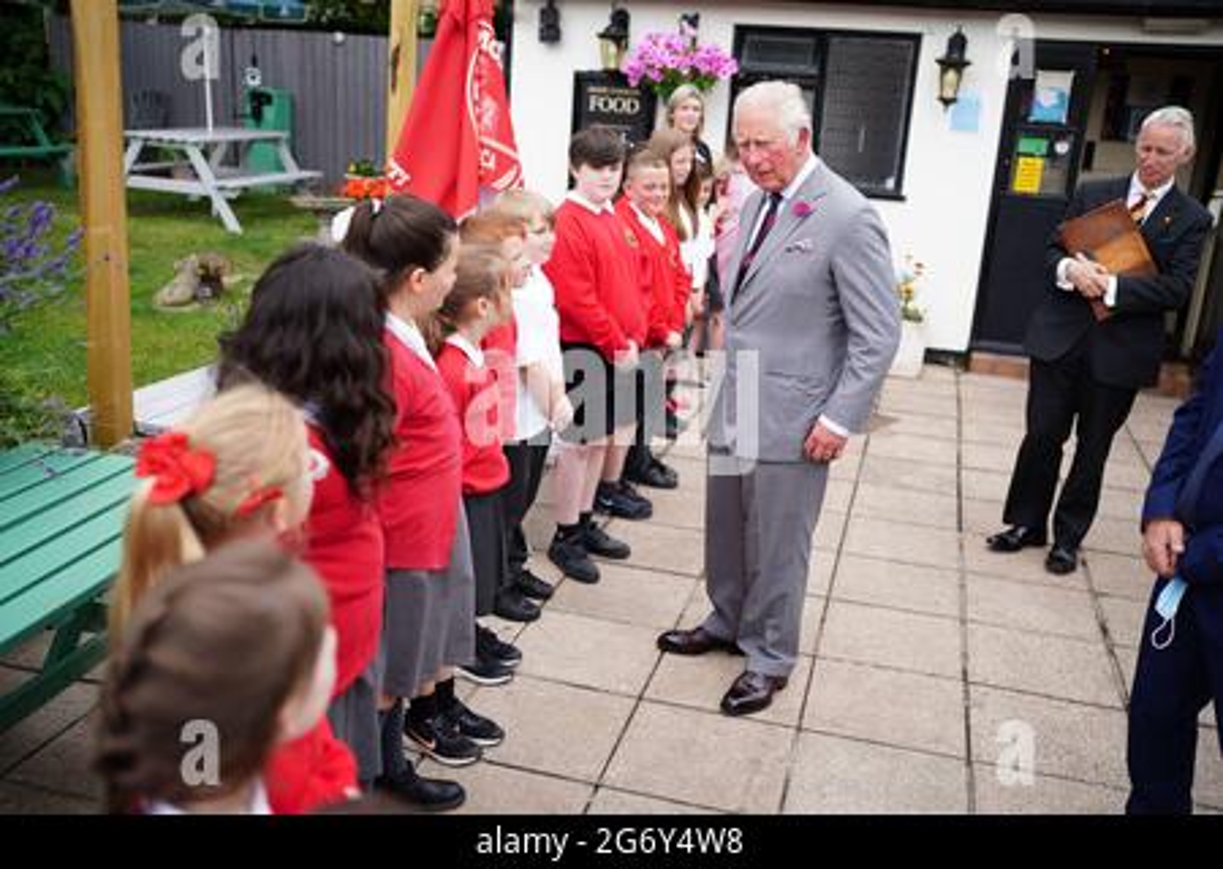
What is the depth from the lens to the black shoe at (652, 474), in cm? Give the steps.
Opposite edges: (626, 471), (678, 480)
Physical span parallel to the image plane ≈ 27.1 cm
Apparent span = √((678 − 626)² + (480 − 471)²) = 53 px
Focal length ≈ 1090 px
Distance = focal length × physical span / apparent span = 1090 × 27.1 / 53 = 557.3 cm
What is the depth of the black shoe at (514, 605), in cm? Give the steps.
Opposite edges: (494, 603), (541, 612)
Physical span parallel to the image plane ≈ 18.0 cm
Apparent span = √((541 − 494)² + (612 − 603)²) = 48 px
Distance = focal length × physical span / apparent span = 1090 × 18.0 / 48 = 408.8 cm
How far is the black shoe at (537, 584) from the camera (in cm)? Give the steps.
Opposite edges: (515, 571), (551, 597)
Physical span parallel to the image plane ≈ 17.2 cm
Apparent span = √((551 − 515)² + (597 − 571)²) = 44 px
Distance = focal length × physical span / apparent span = 1090 × 17.2 / 44 = 426.1 cm
